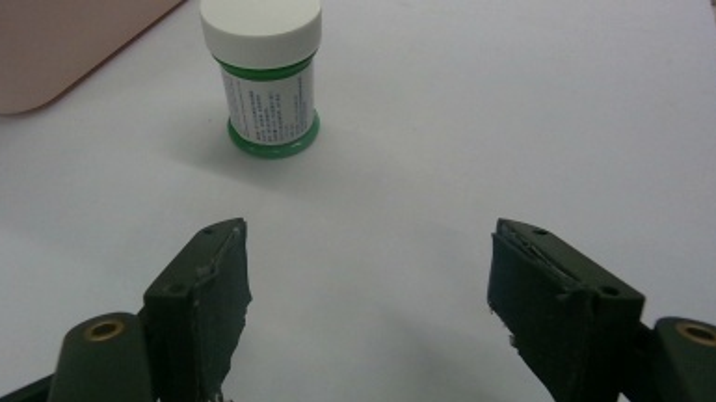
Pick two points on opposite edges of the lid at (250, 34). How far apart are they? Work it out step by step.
Real span ≈ 3.7 cm
Edge pixels: (205, 34), (320, 34)
Span in pixels = 320 - 205 = 115 px
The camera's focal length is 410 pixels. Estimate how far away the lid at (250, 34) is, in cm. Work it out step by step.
Depth = focal length · real span / span in pixels = 410 · 3.7 / 115 = 13.2 cm
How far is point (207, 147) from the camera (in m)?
0.17
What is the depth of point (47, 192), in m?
0.16
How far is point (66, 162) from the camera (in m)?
0.17
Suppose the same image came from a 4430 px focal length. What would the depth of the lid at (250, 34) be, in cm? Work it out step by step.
Depth = focal length · real span / span in pixels = 4430 · 3.7 / 115 = 142.5 cm
